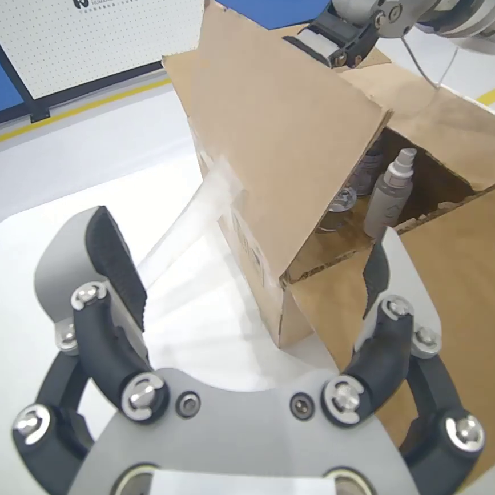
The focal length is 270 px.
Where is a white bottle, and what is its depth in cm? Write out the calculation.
Pixel: (393, 188)
Endpoints: (375, 184), (406, 199)
Size in the image = sqrt((406 - 375)^2 + (199 - 184)^2) = 34 px
Physical size: about 3.8 cm
Depth = focal length * physical size / size in the image = 270 * 3.8 / 34 = 30.2 cm
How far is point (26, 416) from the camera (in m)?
0.065
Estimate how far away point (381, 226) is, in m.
0.347
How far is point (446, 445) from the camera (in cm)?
5.5
